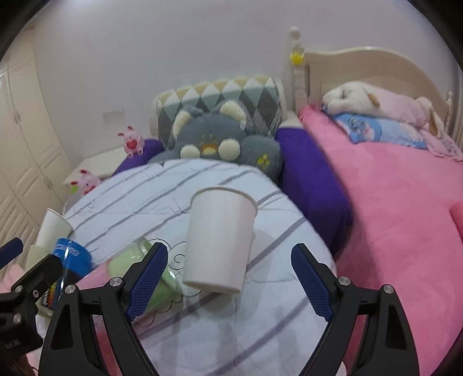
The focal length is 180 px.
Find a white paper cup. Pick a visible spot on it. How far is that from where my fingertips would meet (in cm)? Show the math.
Where the fingertips would meet: pixel (229, 247), depth ≈ 12.9 cm
White paper cup: pixel (220, 240), depth ≈ 14.0 cm
Forward = object depth - fingertip depth = 14.0 - 12.9 = 1.1 cm
Right of the fingertips ≈ -0.7 cm
Down from the fingertips ≈ -0.3 cm
Straight-line distance = √(forward² + right² + down²) = √(1.1² + (-0.7)² + (-0.3)²) = 1.3 cm
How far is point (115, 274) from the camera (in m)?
0.116
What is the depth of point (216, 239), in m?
0.140
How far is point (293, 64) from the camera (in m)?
0.686
